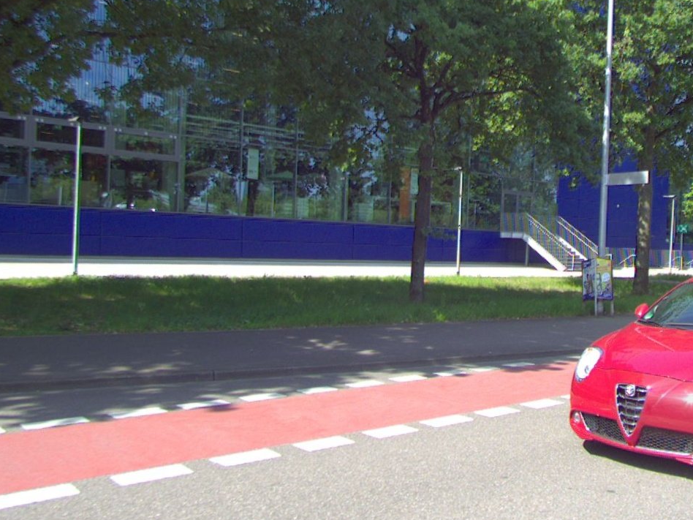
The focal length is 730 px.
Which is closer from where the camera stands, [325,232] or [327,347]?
[327,347]

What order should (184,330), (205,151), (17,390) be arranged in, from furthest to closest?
1. (205,151)
2. (184,330)
3. (17,390)

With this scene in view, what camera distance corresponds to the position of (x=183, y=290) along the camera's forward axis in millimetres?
17543

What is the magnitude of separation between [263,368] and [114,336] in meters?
3.12

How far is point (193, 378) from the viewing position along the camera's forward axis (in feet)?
29.2

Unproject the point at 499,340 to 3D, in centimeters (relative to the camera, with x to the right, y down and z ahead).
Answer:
(256, 129, 1194)

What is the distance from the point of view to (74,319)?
1270 centimetres

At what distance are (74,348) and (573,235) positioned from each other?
3763 centimetres

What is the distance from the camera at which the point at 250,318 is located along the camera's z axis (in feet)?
42.6

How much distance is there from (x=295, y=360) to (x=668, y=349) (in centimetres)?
534

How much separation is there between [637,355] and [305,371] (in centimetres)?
496

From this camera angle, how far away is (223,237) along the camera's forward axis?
98.3ft

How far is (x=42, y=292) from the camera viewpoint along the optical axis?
54.5ft

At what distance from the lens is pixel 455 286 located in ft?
75.9

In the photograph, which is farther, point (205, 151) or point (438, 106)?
point (205, 151)

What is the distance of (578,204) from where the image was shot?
143 feet

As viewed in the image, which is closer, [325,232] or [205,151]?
[325,232]

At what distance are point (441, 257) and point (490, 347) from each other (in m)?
26.0

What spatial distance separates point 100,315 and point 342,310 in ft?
14.9

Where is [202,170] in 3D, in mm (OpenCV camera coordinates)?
(-8151, -4936, 42044)

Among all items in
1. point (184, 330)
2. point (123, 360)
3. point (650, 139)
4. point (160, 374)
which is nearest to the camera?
point (160, 374)

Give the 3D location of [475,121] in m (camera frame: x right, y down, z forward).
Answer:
(3.99, -4.11, 22.13)

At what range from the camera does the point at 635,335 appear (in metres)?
5.83
